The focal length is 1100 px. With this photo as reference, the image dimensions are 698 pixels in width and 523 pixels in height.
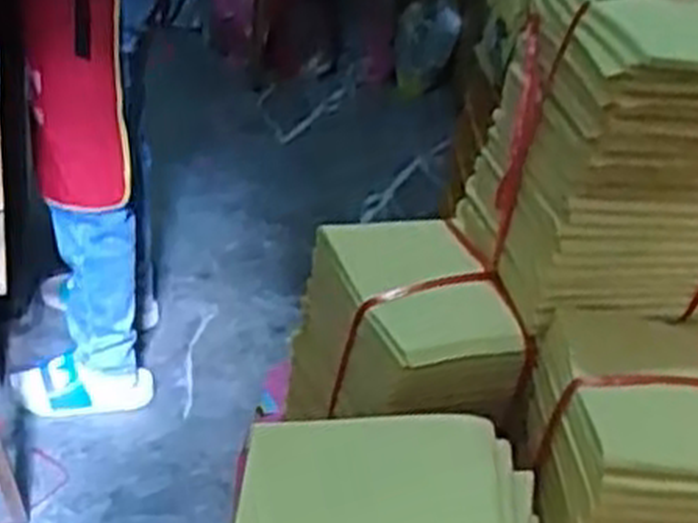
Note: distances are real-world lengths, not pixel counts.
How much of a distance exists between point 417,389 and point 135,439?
1259 millimetres

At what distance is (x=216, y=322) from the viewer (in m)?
2.08

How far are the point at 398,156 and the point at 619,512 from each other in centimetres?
209.2

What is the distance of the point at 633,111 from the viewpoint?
527mm

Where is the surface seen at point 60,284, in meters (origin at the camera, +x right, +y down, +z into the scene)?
(-0.530, 0.042, 1.978)

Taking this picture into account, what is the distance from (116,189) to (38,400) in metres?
0.40

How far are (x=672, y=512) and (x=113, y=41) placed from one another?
111.5 centimetres

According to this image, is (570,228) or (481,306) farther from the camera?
(481,306)

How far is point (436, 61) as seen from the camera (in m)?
2.75

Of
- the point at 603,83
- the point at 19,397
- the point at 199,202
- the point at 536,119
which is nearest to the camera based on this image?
the point at 603,83

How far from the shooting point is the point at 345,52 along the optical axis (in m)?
2.78

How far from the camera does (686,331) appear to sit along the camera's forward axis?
613mm

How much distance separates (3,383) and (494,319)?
1411 millimetres

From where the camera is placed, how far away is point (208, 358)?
198.9 centimetres

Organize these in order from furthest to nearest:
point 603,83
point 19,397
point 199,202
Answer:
point 199,202
point 19,397
point 603,83

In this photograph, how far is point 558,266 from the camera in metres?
0.56

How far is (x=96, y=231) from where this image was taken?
1653 millimetres

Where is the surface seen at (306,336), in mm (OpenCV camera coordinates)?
(-26, 47, 678)

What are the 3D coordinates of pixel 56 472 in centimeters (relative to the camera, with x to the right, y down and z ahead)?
(-46.2, 33.3, 168.4)

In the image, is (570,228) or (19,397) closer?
(570,228)

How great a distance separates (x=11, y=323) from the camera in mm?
1995

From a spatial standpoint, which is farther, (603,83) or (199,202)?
(199,202)

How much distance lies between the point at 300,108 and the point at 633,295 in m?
2.34
